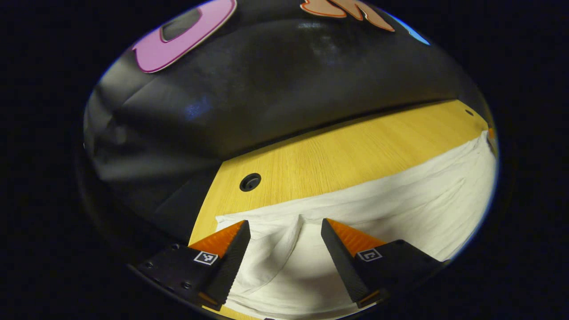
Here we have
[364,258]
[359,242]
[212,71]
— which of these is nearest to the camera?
[364,258]

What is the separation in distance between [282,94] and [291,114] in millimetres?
55

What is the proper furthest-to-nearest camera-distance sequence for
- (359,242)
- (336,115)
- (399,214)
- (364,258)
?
1. (336,115)
2. (399,214)
3. (359,242)
4. (364,258)

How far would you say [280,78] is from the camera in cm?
20.8

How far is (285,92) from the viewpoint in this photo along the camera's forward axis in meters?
0.232

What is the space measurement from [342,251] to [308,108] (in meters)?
0.269

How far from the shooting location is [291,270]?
4.90 inches

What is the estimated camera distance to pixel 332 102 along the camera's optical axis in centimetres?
24.8

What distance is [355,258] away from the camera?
0.065 m

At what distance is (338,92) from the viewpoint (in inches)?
8.97

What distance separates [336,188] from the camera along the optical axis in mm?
198

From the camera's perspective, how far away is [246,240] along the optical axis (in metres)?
0.125

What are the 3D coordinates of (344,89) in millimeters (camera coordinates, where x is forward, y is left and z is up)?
(222, -116, 159)

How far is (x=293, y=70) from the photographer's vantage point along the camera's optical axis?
7.62 inches

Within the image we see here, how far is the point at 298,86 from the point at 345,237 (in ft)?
0.851

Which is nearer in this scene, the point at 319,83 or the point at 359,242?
the point at 359,242

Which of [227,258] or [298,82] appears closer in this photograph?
[227,258]

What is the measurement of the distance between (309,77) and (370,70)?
12.9 cm

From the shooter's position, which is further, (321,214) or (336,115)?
(336,115)

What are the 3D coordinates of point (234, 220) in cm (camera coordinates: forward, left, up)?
(21.6, 8.6, -11.3)

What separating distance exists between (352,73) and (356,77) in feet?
0.048

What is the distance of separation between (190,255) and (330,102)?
318 millimetres

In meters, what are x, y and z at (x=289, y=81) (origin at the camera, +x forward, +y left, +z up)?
(0.212, -0.010, 0.162)
